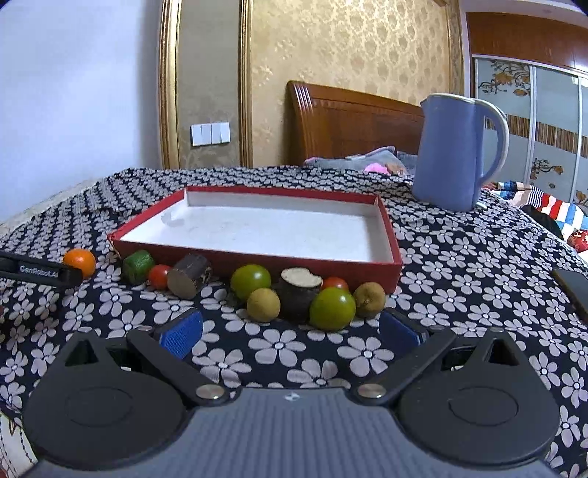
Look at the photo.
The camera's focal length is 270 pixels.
Measure how far the bed headboard located at (353, 121) and the dark cut stub located at (298, 292) are from each other.
58.3 inches

Which one's nearer, the spot at pixel (425, 195) or the blue kettle located at (456, 151)?
the blue kettle located at (456, 151)

i need the depth for the spot at pixel (508, 112)
87.5 inches

Can you tell how far the bed headboard located at (353, 121) is from the camera?
56.7 inches

